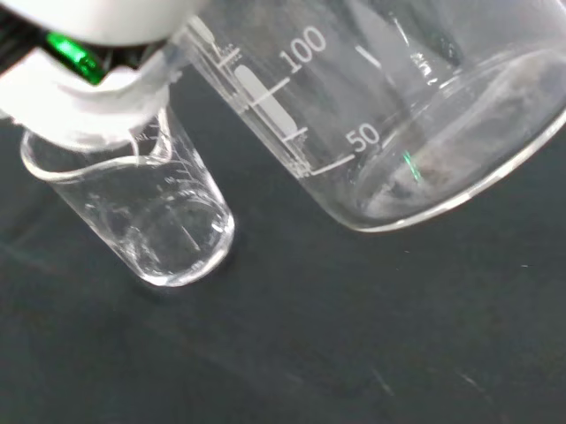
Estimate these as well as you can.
* **the cloth at x=292, y=353 depth (from camera):** 9.9 inches
* **distance the point at x=529, y=411 to the cloth at x=292, y=353:** 4.0 inches
* **direct distance the point at x=460, y=211–the point at x=177, y=85:** 9.1 inches
* **farther of the point at x=199, y=219 and the point at x=529, y=411:** the point at x=199, y=219
